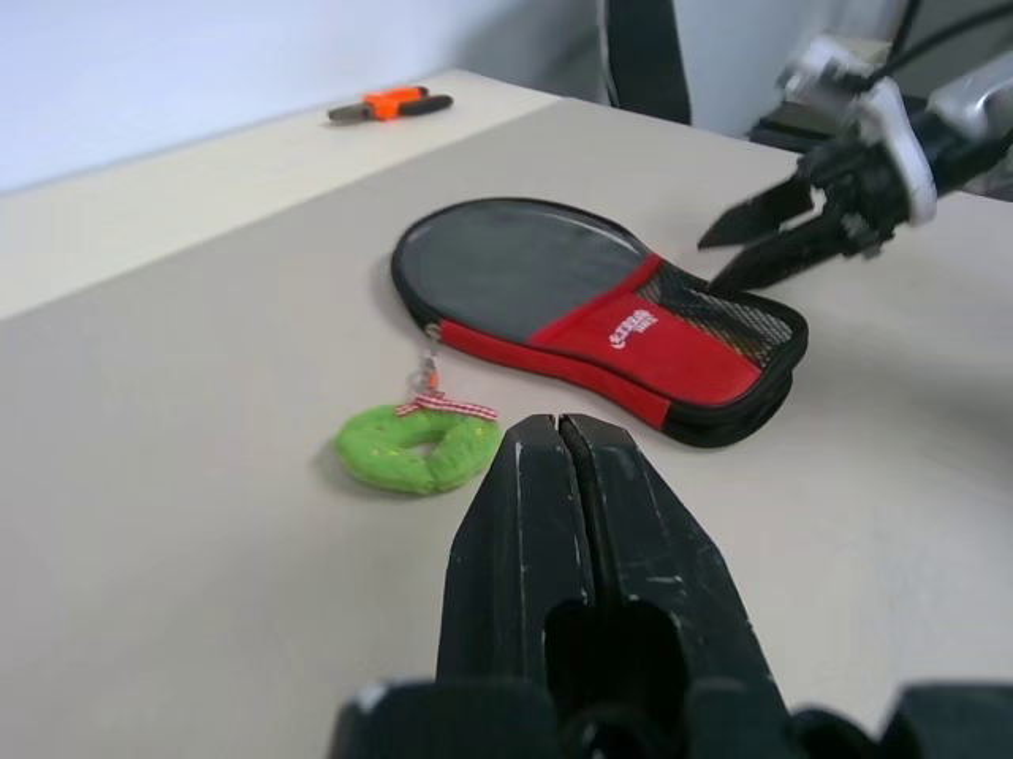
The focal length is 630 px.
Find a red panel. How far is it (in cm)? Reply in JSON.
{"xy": [633, 331], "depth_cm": 35.3}
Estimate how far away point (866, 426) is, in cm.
33.5
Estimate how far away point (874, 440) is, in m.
0.326
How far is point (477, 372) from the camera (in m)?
0.352
